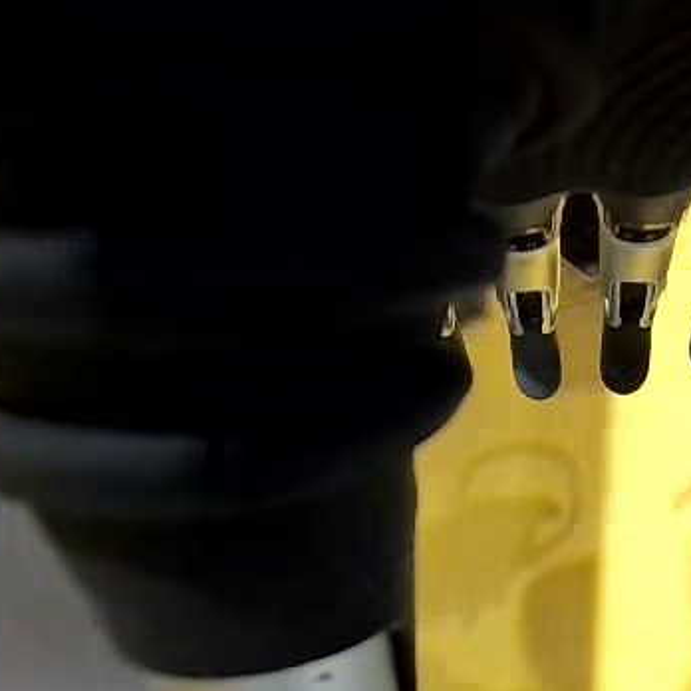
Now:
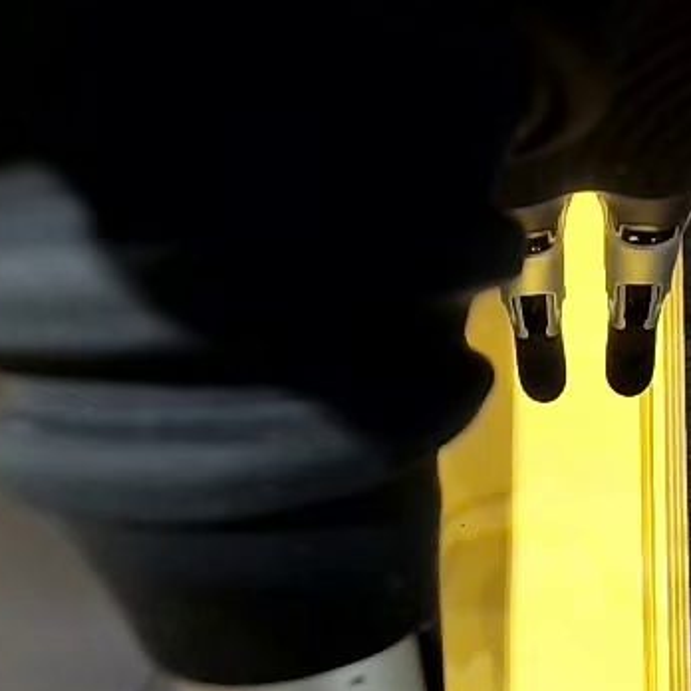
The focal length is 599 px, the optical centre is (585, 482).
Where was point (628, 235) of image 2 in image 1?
on the gripper
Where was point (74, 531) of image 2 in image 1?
on the gripper
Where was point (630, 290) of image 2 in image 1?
on the gripper
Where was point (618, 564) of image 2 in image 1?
out of view
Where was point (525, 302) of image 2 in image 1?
on the gripper
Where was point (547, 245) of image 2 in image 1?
on the gripper
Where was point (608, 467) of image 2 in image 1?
out of view
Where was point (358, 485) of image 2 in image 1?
on the gripper
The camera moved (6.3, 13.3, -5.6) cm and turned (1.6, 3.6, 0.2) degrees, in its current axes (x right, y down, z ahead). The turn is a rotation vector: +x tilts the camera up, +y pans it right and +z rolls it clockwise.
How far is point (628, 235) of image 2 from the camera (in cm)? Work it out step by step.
Same point in image 1: it moves with the camera, so can't triangulate
Depth by eye ≈ 11.4 cm
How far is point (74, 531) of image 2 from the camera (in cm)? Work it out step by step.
Same point in image 1: it moves with the camera, so can't triangulate
Depth by eye ≈ 5.3 cm
